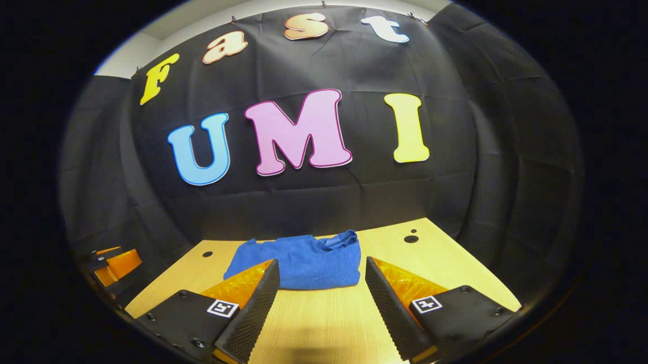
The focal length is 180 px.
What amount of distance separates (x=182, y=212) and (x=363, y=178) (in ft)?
2.84

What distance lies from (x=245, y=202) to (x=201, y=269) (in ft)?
1.22

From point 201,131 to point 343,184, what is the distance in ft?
2.04

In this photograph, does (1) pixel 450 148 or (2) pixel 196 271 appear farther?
(1) pixel 450 148

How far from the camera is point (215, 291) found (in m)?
0.08

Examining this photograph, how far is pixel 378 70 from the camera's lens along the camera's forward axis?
554mm

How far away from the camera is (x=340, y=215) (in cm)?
69.3

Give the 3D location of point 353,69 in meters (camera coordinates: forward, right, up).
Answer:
(0.553, 0.117, 0.494)

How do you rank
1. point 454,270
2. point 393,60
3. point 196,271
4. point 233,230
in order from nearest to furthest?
point 454,270
point 196,271
point 393,60
point 233,230

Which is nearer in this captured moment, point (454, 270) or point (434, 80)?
point (454, 270)

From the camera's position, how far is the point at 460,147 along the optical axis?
613 mm

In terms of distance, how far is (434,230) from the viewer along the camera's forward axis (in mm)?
580

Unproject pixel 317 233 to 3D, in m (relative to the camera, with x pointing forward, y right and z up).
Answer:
(0.720, -0.027, -0.245)

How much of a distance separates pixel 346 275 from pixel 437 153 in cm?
61.6

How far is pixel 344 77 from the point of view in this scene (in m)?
0.56

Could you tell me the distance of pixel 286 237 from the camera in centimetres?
72.5

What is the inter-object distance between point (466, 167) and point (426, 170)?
9.98 inches

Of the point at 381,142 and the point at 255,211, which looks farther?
the point at 255,211

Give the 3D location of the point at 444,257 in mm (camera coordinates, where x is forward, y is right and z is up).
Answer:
(412, 379, -261)

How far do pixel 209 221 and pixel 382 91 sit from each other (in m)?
0.97

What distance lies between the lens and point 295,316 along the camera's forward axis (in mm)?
303

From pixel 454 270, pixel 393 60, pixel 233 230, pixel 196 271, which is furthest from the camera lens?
pixel 233 230

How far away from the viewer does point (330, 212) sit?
0.69 meters
